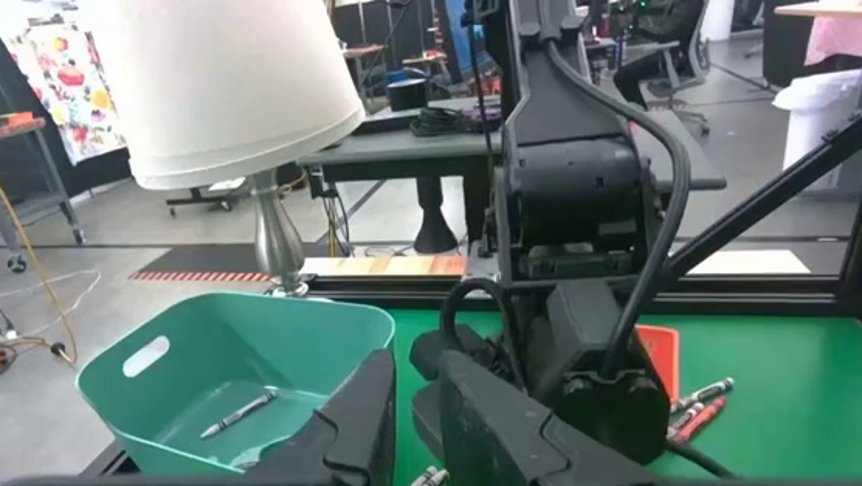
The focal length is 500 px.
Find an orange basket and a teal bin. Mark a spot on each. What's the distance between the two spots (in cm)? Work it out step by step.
Orange basket: pixel (658, 339), depth ~ 48.8 cm
Teal bin: pixel (234, 347), depth ~ 59.1 cm
Gap in the image plane ~ 44.2 cm
Depth gap = 59.1 - 48.8 = 10.3 cm
Straight-line distance = sqrt(gap in the image plane**2 + depth gap**2) = sqrt(44.2**2 + 10.3**2) = 45.4 cm
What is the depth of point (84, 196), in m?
5.380
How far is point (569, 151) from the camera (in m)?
0.257
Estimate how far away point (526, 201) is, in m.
0.256
